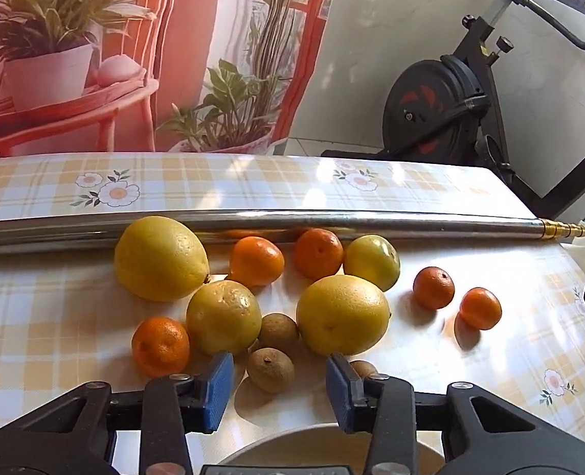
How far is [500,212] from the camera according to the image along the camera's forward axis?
499mm

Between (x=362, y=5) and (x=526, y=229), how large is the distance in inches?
44.55

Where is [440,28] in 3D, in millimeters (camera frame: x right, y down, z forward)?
(600, -857, 1306)

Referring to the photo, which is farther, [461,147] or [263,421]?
[461,147]

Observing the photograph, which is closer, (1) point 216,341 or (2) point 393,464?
(2) point 393,464

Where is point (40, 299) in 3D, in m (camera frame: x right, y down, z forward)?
(-0.174, 0.039, 0.221)

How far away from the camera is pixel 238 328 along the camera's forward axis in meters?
0.214

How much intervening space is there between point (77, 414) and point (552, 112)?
1442 millimetres

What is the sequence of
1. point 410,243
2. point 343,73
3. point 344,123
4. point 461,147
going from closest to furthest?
point 410,243 → point 461,147 → point 343,73 → point 344,123

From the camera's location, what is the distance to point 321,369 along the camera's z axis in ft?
0.798

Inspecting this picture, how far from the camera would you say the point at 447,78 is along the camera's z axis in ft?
3.681

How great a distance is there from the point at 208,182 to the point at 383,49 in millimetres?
1278

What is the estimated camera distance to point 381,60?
1382mm

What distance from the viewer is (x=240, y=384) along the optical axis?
22.0 centimetres

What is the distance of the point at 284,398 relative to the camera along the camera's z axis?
222 mm

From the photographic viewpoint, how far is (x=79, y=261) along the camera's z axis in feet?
0.829

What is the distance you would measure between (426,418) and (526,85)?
1.433 m

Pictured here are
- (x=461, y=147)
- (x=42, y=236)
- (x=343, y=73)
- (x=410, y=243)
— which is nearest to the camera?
(x=42, y=236)

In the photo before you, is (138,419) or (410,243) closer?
(138,419)

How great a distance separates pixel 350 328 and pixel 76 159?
322mm

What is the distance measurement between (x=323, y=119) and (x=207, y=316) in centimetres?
140.0

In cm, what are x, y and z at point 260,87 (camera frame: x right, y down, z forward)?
(-7.3, -35.6, 85.6)

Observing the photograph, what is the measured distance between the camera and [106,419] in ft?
0.257
